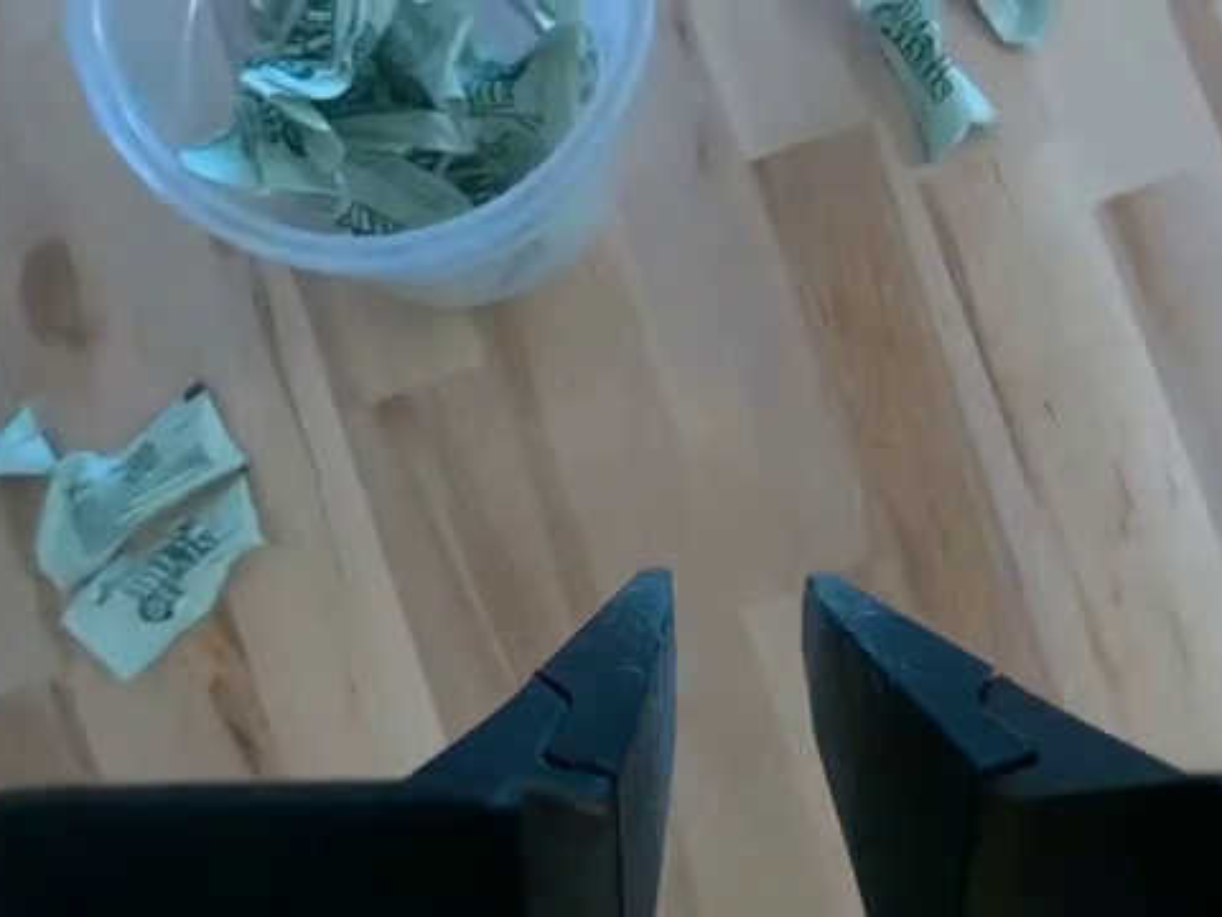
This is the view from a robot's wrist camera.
Operator: Would the green-and-white packet at pixel (143, 599) go between two walls 4 centimeters apart? Yes or no?
Robot: Yes.
Operator: What distance separates the green-and-white packet at pixel (143, 599) from the camera? Roughly is fine.
Robot: 22 centimeters.
Operator: What is the real-world size of the green-and-white packet at pixel (143, 599) at its longest? Roughly is fine.
Robot: 6 centimeters.
